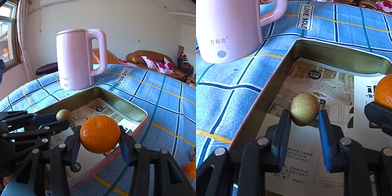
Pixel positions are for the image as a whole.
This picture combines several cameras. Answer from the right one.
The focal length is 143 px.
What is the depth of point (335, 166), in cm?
6.4
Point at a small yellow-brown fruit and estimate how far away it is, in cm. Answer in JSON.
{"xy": [305, 108], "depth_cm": 11.3}
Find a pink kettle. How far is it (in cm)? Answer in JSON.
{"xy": [227, 7], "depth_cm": 18.0}
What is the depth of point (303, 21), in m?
0.329
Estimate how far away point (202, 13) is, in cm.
17.0
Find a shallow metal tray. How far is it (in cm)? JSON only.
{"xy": [341, 49], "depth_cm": 20.3}
